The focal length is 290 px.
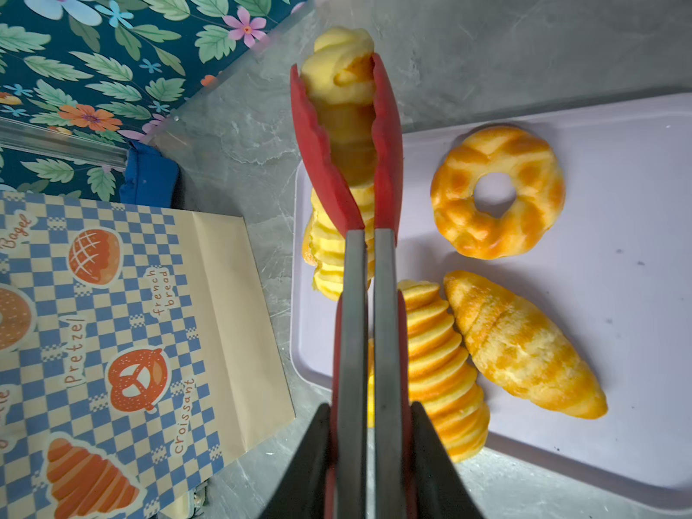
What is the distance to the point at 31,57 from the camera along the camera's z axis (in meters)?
0.451

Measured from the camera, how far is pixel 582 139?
0.698 feet

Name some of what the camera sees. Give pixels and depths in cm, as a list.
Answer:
- paper bag (69, 314): 26.9 cm

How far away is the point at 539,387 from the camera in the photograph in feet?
0.665

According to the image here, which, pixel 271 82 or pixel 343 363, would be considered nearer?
pixel 343 363

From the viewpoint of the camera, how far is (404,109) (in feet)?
0.982

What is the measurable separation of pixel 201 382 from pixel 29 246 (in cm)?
18.3

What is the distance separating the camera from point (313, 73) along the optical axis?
0.412 ft

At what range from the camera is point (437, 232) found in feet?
0.922

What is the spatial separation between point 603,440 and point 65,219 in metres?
0.488

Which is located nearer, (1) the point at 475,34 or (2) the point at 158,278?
(1) the point at 475,34

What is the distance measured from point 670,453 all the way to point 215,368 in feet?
1.322

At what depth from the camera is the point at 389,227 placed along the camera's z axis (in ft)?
0.331

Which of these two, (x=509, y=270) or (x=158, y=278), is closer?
(x=509, y=270)

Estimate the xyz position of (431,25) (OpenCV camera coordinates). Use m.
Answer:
(0.087, -0.222, 0.282)

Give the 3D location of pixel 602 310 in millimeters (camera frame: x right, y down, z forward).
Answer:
(197, 37, 209)

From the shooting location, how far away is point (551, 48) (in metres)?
0.224

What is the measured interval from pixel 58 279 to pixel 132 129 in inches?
19.27
